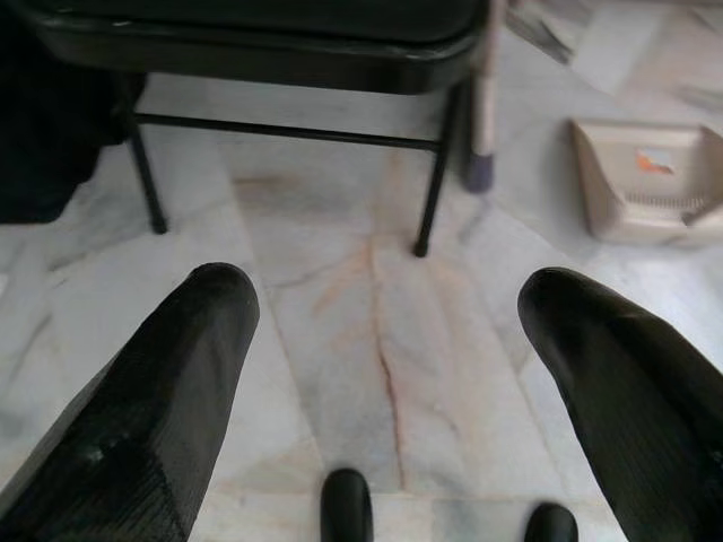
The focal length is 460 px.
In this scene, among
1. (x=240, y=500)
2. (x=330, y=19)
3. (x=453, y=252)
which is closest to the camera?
(x=330, y=19)

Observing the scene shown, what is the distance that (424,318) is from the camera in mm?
690

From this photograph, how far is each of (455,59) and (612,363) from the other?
0.312 m

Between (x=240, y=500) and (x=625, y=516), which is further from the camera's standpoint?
(x=240, y=500)

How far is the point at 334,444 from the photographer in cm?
62.8

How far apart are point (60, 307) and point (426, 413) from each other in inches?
21.74

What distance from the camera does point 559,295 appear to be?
9.1 cm

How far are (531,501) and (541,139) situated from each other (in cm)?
58.2

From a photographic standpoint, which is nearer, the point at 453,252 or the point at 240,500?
the point at 240,500

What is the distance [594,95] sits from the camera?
83.7cm

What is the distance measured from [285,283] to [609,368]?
25.32 inches

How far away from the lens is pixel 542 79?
33.07 inches

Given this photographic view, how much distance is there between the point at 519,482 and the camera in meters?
0.623

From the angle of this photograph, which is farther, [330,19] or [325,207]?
[325,207]

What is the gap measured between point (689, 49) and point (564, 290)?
1058 mm

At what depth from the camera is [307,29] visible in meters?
0.320

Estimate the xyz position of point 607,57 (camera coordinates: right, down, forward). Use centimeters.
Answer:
(45.0, -39.9, 85.9)

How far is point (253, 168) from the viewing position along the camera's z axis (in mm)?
769

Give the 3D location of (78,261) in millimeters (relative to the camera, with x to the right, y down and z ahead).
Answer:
(-440, -12, 695)

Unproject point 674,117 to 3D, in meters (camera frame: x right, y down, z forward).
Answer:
(0.561, -0.276, 0.834)

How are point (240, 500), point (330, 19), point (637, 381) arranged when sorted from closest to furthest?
1. point (637, 381)
2. point (330, 19)
3. point (240, 500)

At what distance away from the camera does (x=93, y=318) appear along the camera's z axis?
2.173 feet

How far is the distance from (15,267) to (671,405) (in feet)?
2.775
